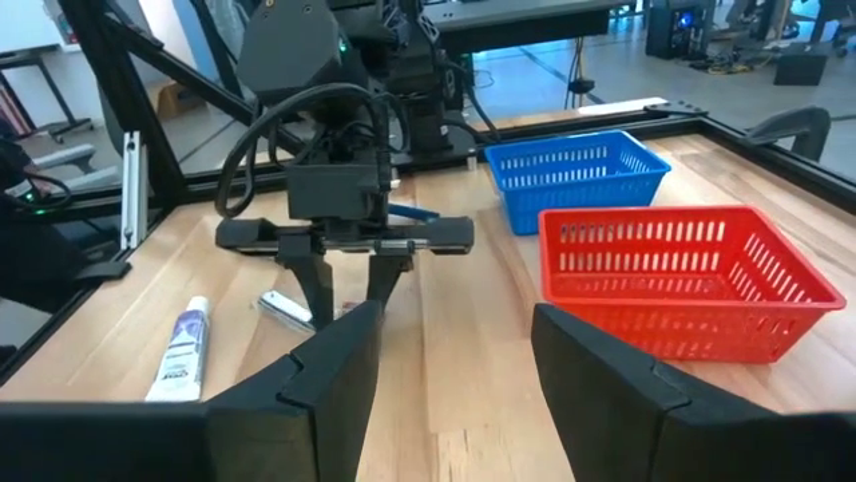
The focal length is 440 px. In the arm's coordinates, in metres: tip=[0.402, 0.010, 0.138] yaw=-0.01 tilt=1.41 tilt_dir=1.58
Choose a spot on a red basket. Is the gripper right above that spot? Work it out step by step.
Red basket: pixel (669, 281)
Spot straight below the gripper: below the image
Gap right in the image ~ 0.161 m
Gap up in the image ~ 0.188 m
Image right, in the arm's axes = (cos(yaw), sin(yaw)) = (cos(-0.01), sin(-0.01)) = (1.000, -0.010)
Image up, in the arm's axes = (-sin(yaw), cos(yaw)) = (0.010, 1.000)
Move = gap right * image right + gap up * image up = 0.161 * (1.000, -0.010) + 0.188 * (0.010, 1.000) = (0.163, 0.186) m
Goal = tip + move = (0.402, 0.010) + (0.163, 0.186) = (0.565, 0.196) m
Distance to move = sqrt(0.163**2 + 0.186**2) = 0.247 m
Lined up (within 0.02 m)? 0.247 >= 0.02, so no
